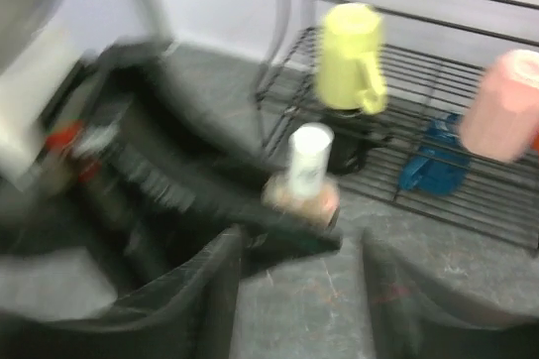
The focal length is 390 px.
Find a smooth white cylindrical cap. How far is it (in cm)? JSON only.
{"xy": [311, 142], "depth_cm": 15.8}
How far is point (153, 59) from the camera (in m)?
0.151
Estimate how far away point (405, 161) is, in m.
0.641
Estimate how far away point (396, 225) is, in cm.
58.1
